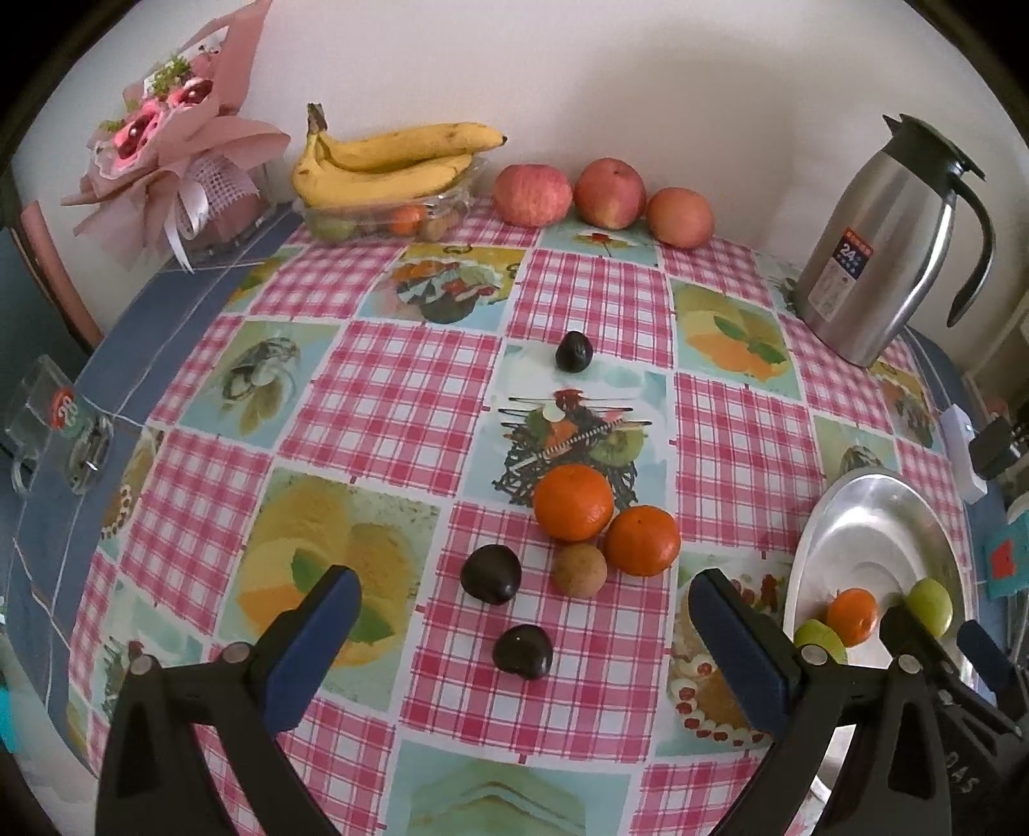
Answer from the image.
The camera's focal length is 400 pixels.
Which side of the green fruit near (812, 631), left or right in the image, would need padding to protect it from a sideways knock against the dark fruit near (491, 573)?
Answer:
left
Is the dark fruit near (491, 573)'s pixel column index in the image higher than the green fruit near (812, 631)'s?
Answer:
no
